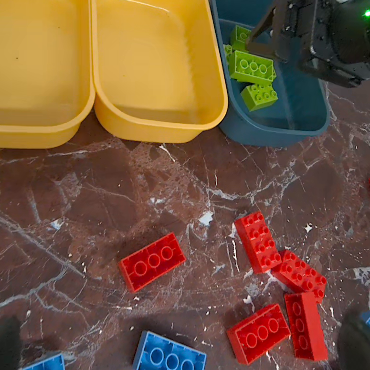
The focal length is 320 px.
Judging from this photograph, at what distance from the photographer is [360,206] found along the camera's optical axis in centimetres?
51.5

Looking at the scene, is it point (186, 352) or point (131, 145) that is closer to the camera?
point (186, 352)

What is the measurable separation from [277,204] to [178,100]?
193mm

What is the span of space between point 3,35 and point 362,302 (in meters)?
0.564

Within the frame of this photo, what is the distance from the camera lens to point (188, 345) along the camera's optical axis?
352 mm

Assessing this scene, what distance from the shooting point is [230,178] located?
1.433 feet

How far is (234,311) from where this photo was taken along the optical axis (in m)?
0.384

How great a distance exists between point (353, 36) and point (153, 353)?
33.6 centimetres

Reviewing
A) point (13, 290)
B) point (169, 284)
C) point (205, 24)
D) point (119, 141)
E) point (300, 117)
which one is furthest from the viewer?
point (300, 117)

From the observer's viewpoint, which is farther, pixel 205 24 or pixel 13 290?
pixel 205 24

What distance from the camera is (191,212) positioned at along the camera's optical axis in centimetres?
40.0

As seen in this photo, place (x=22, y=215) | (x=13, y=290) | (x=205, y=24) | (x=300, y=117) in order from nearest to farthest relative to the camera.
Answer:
(x=13, y=290) → (x=22, y=215) → (x=205, y=24) → (x=300, y=117)

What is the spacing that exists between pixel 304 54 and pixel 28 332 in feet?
1.164

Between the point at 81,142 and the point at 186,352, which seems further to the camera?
the point at 81,142

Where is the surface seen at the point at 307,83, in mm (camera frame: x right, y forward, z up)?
(187, 486, 148)

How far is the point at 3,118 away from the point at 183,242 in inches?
9.42

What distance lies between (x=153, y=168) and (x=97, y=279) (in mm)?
134

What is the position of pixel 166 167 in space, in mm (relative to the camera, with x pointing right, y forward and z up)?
(-24, 406, 22)

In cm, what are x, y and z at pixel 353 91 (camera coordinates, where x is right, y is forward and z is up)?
(32.2, 60.9, 16.9)

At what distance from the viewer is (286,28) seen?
12.17 inches

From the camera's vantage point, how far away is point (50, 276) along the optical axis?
1.052 feet

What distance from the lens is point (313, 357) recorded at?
367mm

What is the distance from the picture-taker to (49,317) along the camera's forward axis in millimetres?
311
